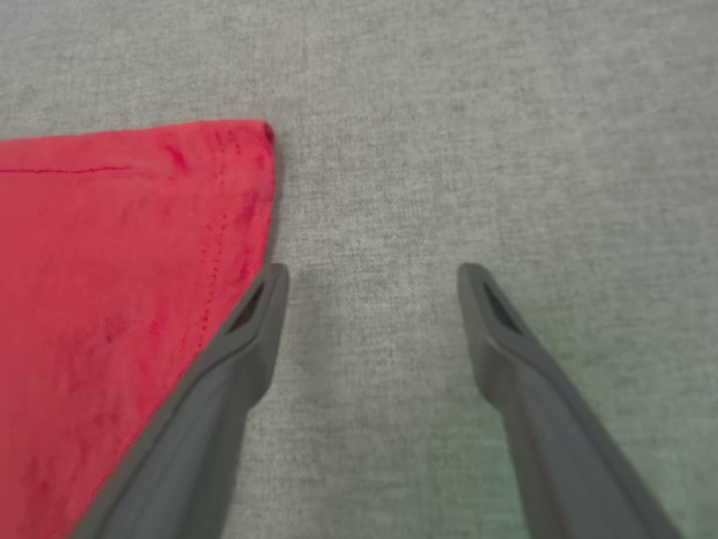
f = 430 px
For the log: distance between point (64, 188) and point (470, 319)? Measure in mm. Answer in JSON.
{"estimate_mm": 133}
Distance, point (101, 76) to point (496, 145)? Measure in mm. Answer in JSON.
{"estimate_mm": 135}
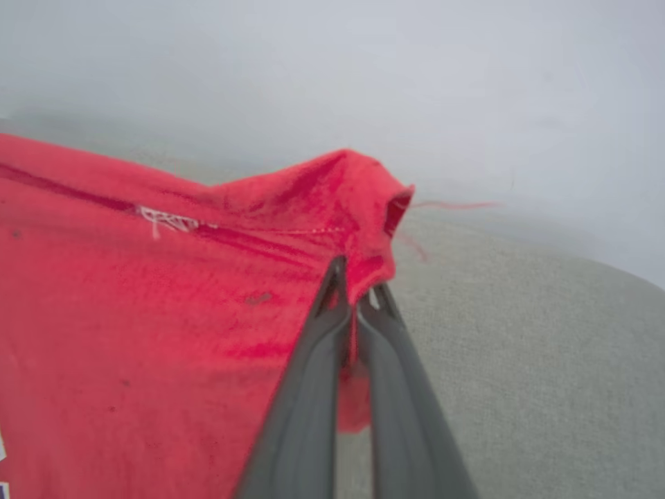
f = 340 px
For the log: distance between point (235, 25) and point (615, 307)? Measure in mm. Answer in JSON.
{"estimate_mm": 492}
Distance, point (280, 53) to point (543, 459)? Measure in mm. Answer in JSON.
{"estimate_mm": 460}
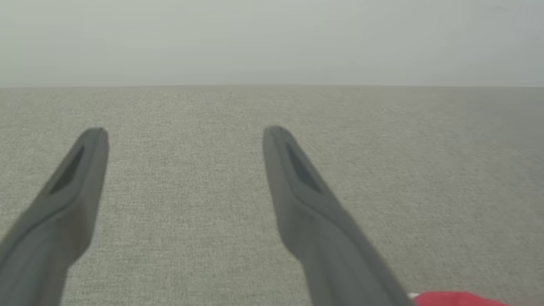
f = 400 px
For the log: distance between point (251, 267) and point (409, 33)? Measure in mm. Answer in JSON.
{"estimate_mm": 555}
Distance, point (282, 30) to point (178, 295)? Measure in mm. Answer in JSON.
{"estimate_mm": 491}
